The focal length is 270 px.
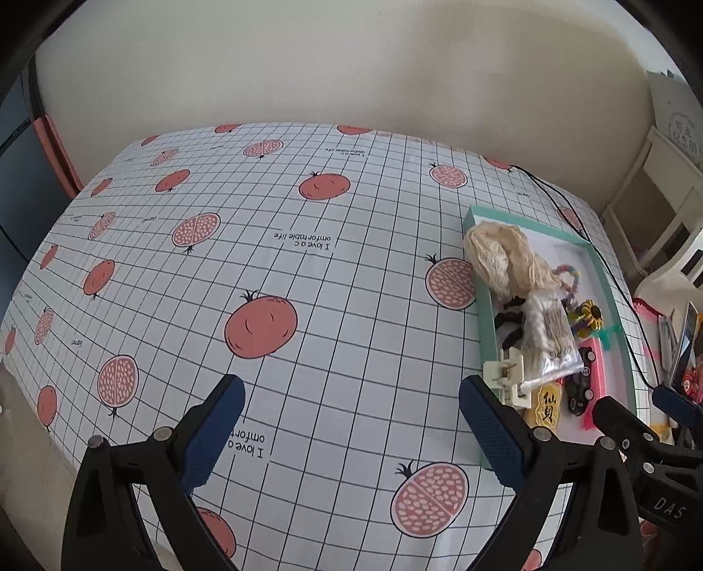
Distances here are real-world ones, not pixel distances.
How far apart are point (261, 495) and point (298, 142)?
48.9 cm

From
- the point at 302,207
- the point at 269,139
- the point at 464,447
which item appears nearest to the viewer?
the point at 464,447

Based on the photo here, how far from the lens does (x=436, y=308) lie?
249mm

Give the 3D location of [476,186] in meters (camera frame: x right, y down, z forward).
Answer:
(0.198, -0.174, 0.354)

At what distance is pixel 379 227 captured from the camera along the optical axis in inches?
11.82

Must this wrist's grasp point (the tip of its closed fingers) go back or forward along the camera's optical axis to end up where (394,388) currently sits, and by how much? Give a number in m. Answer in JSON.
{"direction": "forward", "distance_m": 0.082}

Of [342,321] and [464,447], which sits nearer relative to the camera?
[464,447]

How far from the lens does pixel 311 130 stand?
0.430 meters

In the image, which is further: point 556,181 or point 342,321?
point 556,181

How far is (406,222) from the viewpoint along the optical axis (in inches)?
12.05

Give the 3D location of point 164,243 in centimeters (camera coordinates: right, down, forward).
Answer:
(-24.0, -7.3, 28.6)

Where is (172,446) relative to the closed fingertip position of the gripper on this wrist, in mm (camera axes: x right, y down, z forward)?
(-51, 8, -73)

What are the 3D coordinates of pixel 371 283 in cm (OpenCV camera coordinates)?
(2.3, -1.5, 26.2)

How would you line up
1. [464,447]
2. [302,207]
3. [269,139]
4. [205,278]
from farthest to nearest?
[269,139]
[302,207]
[205,278]
[464,447]

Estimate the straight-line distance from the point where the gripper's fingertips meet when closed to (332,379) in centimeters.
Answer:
9.1

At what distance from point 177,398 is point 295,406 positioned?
4.12 inches

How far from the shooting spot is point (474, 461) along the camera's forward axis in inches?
6.93

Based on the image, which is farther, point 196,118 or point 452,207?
point 196,118

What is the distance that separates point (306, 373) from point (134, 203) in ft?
1.423

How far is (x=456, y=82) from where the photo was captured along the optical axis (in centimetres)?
36.1

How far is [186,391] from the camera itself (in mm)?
189

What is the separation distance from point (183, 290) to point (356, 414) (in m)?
0.210

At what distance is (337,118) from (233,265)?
1.361 feet

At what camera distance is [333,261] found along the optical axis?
0.901 ft

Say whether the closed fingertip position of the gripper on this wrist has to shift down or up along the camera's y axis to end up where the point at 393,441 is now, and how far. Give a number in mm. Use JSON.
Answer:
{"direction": "down", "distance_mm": 76}

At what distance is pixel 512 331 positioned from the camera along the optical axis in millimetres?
229

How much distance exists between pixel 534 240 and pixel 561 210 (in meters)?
0.158
